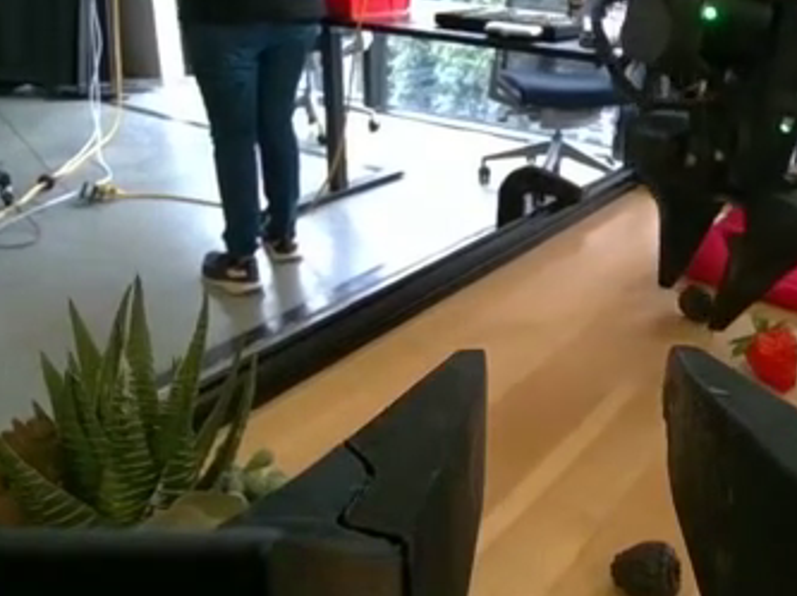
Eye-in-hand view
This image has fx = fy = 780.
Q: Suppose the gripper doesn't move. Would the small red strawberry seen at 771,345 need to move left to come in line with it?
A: yes
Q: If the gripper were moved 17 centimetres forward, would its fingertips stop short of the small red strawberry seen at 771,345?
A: yes
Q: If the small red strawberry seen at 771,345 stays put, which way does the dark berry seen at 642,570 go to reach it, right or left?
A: right
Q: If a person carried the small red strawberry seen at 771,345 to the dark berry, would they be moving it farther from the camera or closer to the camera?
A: closer
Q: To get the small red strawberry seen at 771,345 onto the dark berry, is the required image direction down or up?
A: down
